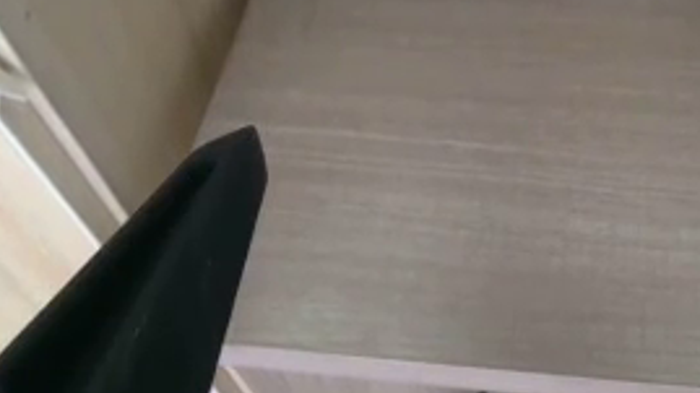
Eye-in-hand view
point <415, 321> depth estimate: 16.6 inches.
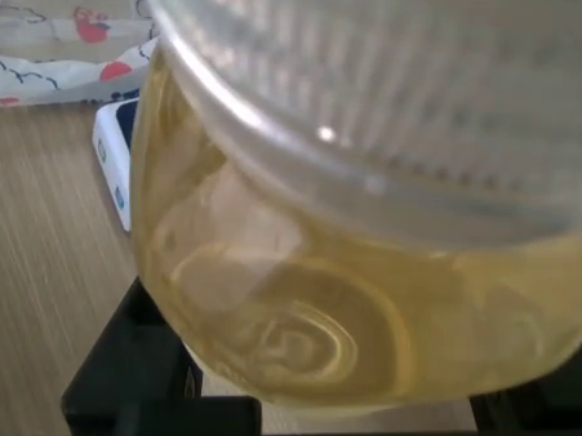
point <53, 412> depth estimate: 11.4 inches.
